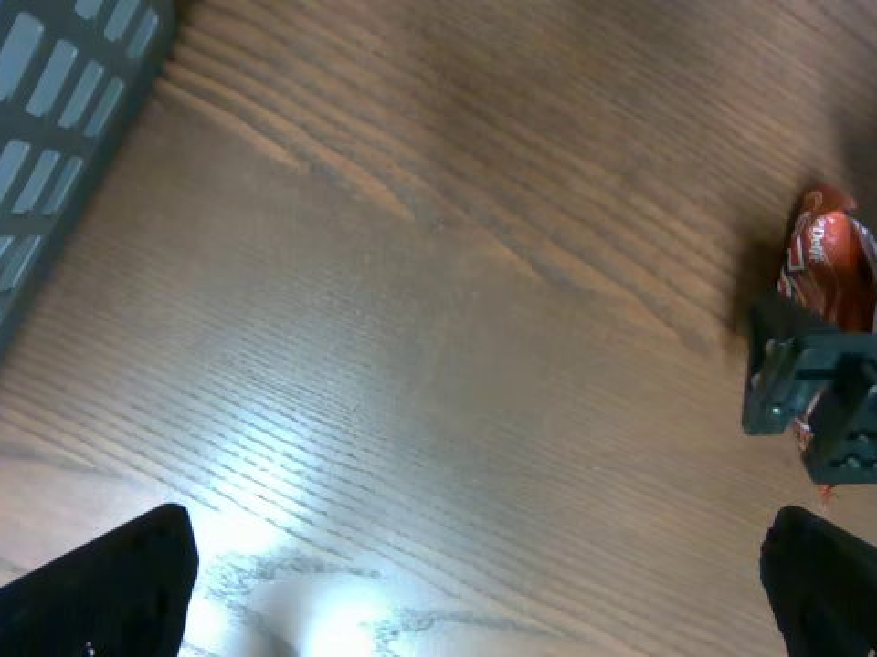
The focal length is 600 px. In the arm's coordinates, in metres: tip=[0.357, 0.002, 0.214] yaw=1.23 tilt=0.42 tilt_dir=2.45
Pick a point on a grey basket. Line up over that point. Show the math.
Grey basket: at (21, 73)
Spot straight below the gripper: (412, 364)
Offset right in the picture: about -0.125 m
Offset up in the picture: about 0.105 m
Picture right, in the arm's axes = (cos(yaw), sin(yaw)) = (cos(1.23), sin(1.23)) = (0.334, 0.942)
Picture up, in the arm's axes = (-sin(yaw), cos(yaw)) = (-0.942, 0.334)
Move = offset right * picture right + offset up * picture up = -0.125 * (0.334, 0.942) + 0.105 * (-0.942, 0.334) = (-0.141, -0.083) m
Target = tip + move = (0.357, 0.002) + (-0.141, -0.083) = (0.216, -0.081) m
Distance to move = sqrt((-0.141)^2 + (-0.083)^2) = 0.164 m
Lined up before the move (within 0.02 m)? 0.164 >= 0.02, so no
